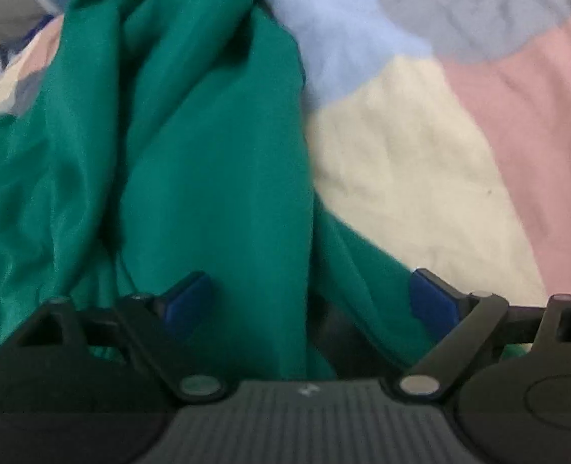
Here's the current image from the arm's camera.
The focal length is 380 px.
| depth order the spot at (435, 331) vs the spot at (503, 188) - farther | the spot at (503, 188) |
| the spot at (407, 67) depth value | 18.5 centimetres |
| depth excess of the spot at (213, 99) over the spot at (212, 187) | 3.5 centimetres |
